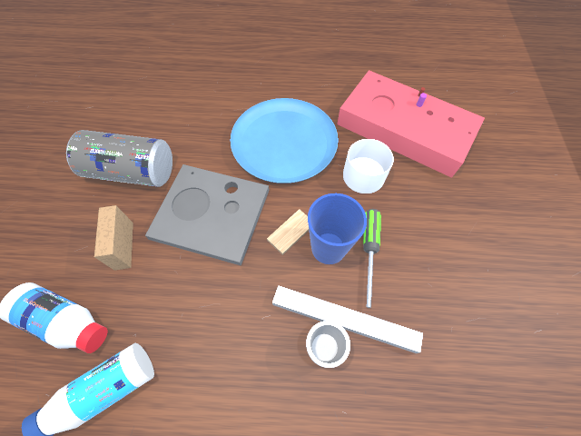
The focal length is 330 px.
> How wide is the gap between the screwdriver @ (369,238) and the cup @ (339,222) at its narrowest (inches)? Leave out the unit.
0.8
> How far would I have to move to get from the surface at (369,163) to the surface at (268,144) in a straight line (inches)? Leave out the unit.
6.3
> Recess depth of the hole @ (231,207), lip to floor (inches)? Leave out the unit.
0.2
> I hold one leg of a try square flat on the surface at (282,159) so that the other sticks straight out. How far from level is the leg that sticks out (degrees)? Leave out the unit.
90
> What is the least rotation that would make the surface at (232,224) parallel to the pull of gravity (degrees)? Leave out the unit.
90
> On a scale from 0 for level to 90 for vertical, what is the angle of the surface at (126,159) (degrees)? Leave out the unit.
34
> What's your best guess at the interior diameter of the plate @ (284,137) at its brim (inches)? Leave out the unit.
6.4
